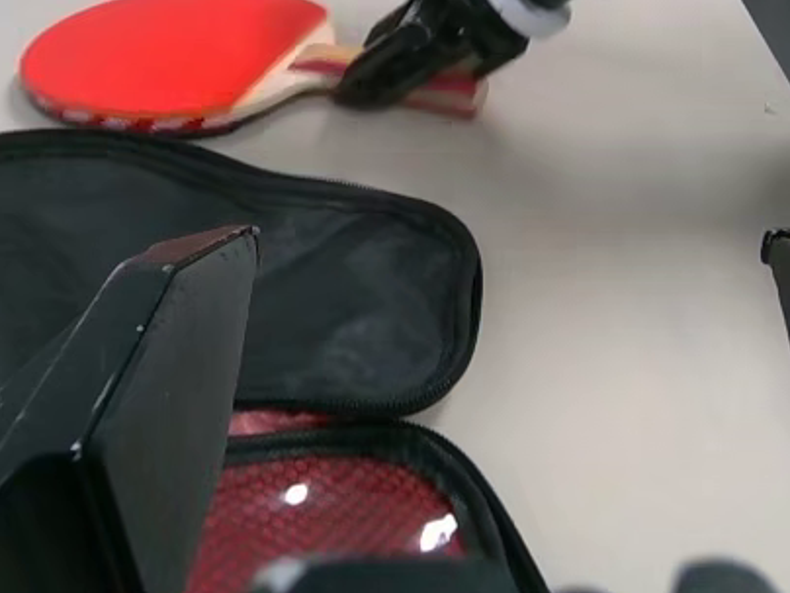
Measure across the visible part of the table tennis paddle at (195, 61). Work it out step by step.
True size ≈ 18.3 cm
Opposite edges: (22, 61), (349, 61)
Size in pixels = 349 - 22 = 327 px
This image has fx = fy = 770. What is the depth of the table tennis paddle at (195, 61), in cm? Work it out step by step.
Distance from the camera = focal length * true size / size in pixels = 770 * 18.3 / 327 = 43.1 cm
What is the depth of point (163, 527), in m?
0.07
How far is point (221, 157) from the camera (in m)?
0.34
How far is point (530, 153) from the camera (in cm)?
36.3
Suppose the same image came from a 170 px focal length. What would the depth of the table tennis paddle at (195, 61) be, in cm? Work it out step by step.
Distance from the camera = focal length * true size / size in pixels = 170 * 18.3 / 327 = 9.5 cm
